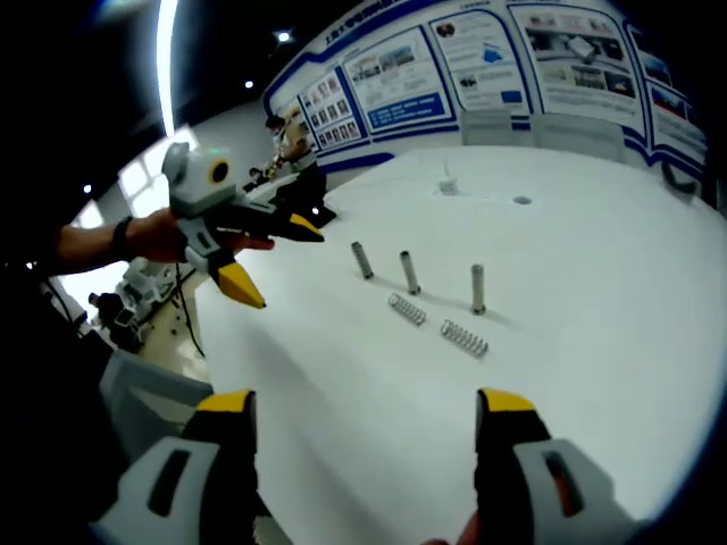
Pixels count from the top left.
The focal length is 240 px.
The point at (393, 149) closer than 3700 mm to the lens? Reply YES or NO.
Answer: YES
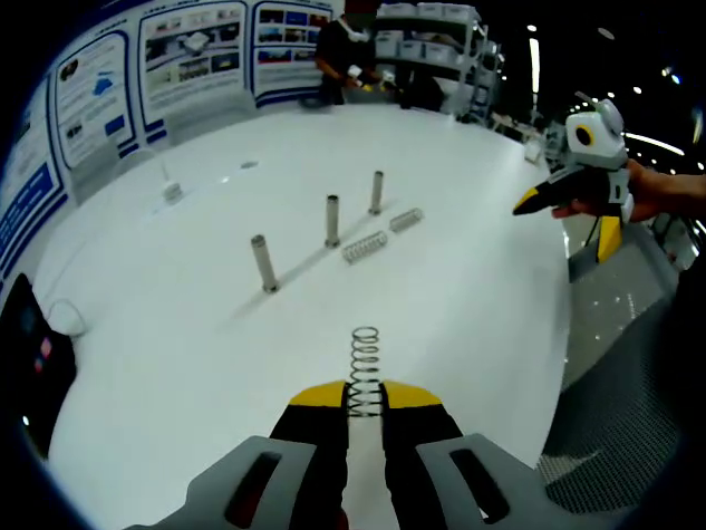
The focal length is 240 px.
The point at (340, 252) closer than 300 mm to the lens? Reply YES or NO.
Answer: YES
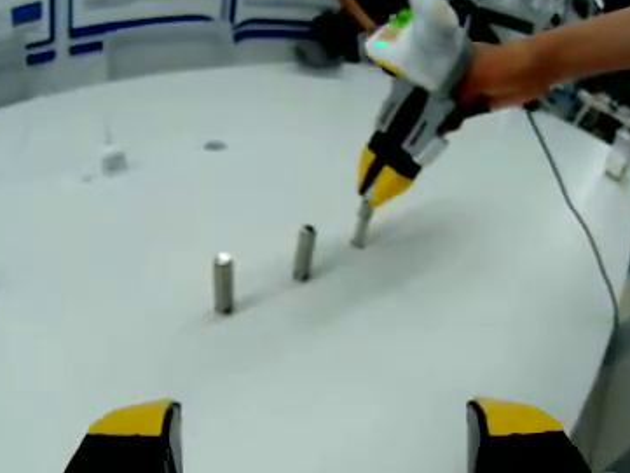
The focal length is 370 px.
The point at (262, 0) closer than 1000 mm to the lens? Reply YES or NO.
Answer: NO
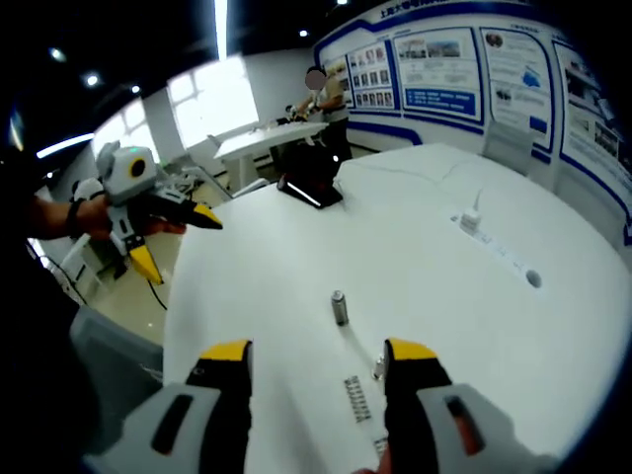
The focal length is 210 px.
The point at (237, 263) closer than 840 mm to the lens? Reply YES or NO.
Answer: YES
